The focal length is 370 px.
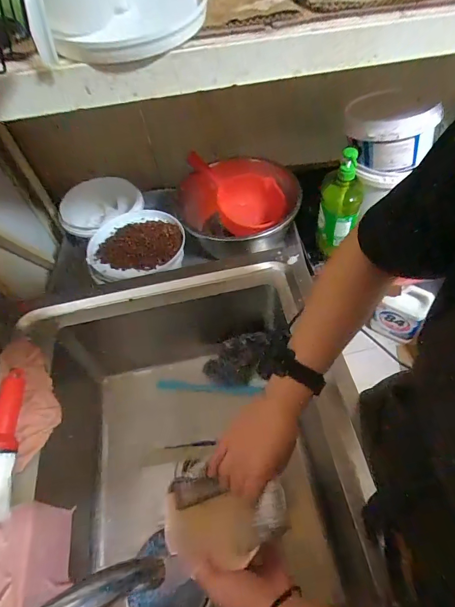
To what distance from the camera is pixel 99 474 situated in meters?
0.71

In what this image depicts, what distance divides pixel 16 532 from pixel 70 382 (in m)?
0.26

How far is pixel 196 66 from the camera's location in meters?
0.44

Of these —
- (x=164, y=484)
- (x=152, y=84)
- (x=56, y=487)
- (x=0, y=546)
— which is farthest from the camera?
(x=164, y=484)

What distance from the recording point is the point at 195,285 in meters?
0.72

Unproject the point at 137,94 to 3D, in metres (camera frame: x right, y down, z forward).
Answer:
(-0.113, -0.266, 0.464)

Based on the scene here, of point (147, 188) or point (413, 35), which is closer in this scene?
point (413, 35)

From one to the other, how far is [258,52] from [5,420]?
615mm

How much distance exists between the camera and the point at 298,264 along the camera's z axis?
71.2cm

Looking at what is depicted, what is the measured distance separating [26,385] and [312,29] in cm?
66.6

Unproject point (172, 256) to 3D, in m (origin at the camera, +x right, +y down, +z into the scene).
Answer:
(-0.118, -0.106, 0.820)

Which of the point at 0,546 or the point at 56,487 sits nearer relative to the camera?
the point at 0,546

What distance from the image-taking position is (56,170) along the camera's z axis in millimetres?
920

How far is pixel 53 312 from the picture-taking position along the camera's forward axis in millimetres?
699

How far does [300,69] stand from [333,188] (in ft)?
1.20

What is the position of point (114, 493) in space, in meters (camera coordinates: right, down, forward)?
(-0.206, 0.347, 0.709)

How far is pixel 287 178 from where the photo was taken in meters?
0.96

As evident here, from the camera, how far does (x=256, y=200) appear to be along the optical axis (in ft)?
3.40

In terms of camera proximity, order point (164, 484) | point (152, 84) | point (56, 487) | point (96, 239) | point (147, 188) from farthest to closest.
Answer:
point (147, 188)
point (96, 239)
point (164, 484)
point (56, 487)
point (152, 84)

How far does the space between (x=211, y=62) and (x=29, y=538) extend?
660mm

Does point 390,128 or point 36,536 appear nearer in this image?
point 36,536

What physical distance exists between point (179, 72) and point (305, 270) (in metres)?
0.40

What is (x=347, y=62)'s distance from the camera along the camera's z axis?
18.52 inches
